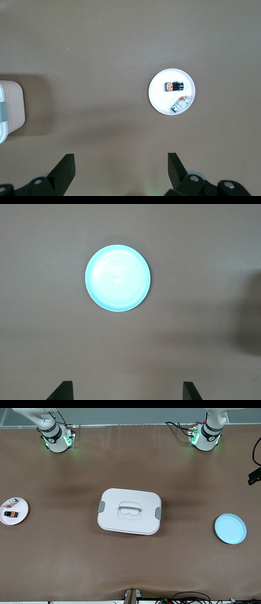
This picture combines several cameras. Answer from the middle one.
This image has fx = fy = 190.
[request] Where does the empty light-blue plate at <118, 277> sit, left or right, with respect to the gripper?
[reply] left
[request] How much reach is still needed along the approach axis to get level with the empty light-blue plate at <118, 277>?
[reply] approximately 39.4 cm
